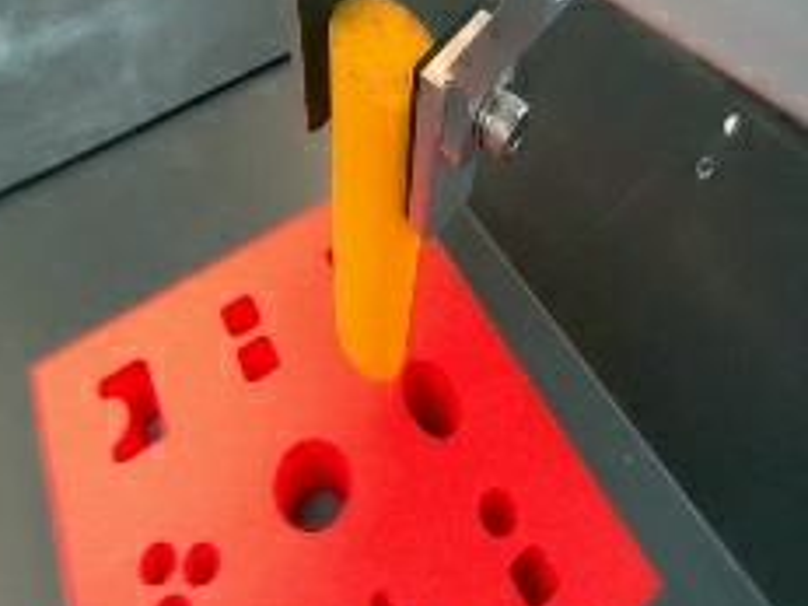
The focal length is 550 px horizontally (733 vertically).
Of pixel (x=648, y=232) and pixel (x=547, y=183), pixel (x=547, y=183) is lower.
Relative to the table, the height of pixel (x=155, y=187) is 0.00 meters.
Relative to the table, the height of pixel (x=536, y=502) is 0.05 meters.
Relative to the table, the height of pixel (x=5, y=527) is 0.00 meters.
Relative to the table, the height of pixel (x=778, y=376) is 0.07 meters.
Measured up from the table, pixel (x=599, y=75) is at 0.11 meters.
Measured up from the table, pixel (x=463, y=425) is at 0.05 meters.
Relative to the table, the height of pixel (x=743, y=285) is 0.09 meters.
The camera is 0.30 meters above the table.
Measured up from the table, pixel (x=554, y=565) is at 0.05 meters.
